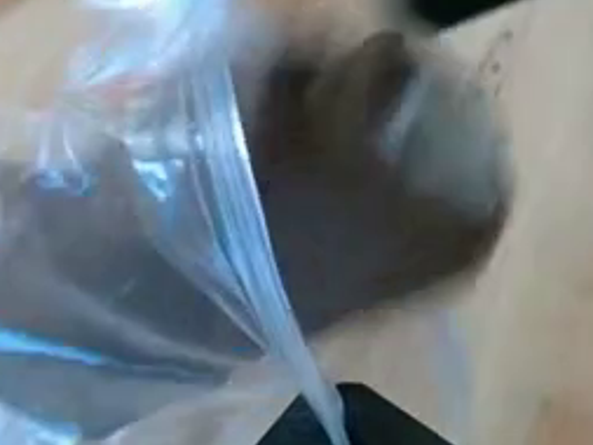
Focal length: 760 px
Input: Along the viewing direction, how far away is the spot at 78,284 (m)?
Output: 0.207 m
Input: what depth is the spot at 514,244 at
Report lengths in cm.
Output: 31.3 cm
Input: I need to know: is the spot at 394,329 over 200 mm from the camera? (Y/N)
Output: Y
